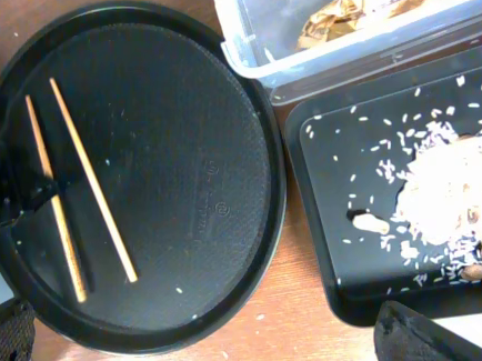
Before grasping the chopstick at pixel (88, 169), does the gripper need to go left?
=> Yes
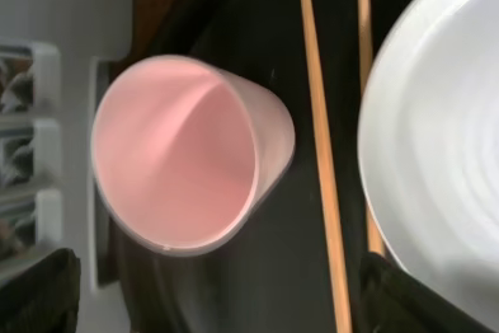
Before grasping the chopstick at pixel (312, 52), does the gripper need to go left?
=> No
